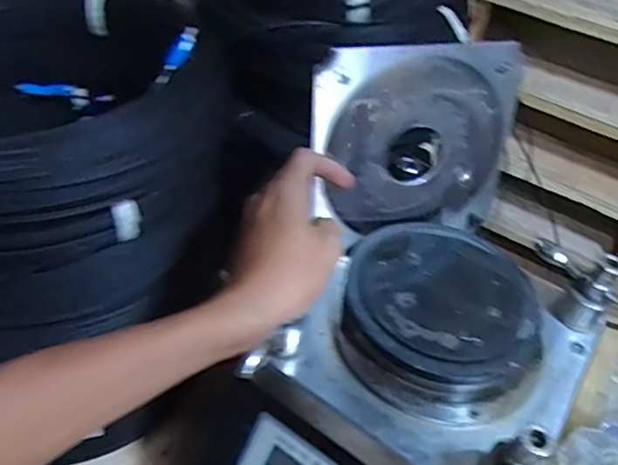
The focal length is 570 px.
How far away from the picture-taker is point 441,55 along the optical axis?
434mm

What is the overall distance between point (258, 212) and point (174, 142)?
3.14 inches

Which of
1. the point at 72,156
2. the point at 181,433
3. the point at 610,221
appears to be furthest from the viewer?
the point at 610,221

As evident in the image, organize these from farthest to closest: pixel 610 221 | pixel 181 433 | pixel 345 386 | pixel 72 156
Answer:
pixel 610 221
pixel 181 433
pixel 345 386
pixel 72 156

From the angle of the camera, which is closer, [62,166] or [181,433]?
[62,166]

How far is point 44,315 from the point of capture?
0.428 m

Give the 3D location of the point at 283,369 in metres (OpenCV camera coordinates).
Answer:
(-0.019, 0.100, 0.419)

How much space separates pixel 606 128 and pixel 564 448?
1.571 ft

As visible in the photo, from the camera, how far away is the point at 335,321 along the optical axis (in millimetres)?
440

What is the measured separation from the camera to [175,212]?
0.451 meters

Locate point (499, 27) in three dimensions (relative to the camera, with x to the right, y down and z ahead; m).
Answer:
(0.299, -0.321, 0.901)

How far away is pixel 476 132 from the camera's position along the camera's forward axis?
47.6 cm

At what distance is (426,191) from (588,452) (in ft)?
0.976

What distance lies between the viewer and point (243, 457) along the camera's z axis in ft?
1.470

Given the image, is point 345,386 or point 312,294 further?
point 345,386

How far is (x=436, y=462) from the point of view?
37.4cm

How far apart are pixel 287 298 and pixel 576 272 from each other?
248 mm

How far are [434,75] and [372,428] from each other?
0.864 feet

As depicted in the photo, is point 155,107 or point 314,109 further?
point 314,109

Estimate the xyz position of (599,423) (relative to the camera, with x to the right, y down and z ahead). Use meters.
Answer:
(0.286, 0.188, 0.565)

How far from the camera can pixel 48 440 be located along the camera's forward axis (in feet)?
0.925

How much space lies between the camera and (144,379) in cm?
30.7

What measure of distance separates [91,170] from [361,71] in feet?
0.659
